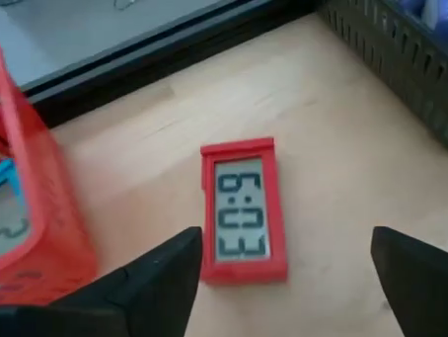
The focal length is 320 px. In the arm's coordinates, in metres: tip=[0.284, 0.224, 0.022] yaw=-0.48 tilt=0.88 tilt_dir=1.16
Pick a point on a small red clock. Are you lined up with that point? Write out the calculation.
Small red clock: pixel (245, 210)
Where the gripper would land if lowered straight down: (285, 252)
Error right in the picture ≈ -0.017 m
Error up in the picture ≈ 0.019 m
Picture right, in the arm's axes = (cos(yaw), sin(yaw)) = (cos(-0.48), sin(-0.48)) = (0.887, -0.462)
Picture up, in the arm's axes = (-sin(yaw), cos(yaw)) = (0.462, 0.887)
Move = error right × picture right + error up × picture up = -0.017 × (0.887, -0.462) + 0.019 × (0.462, 0.887) = (-0.006, 0.025) m
New position = tip + move = (0.284, 0.224) + (-0.006, 0.025) = (0.278, 0.249) m
Length of the move = √((-0.006)² + 0.025²) = 0.026 m
Lined up (within 0.02 m)? 0.026 ≥ 0.02, so no
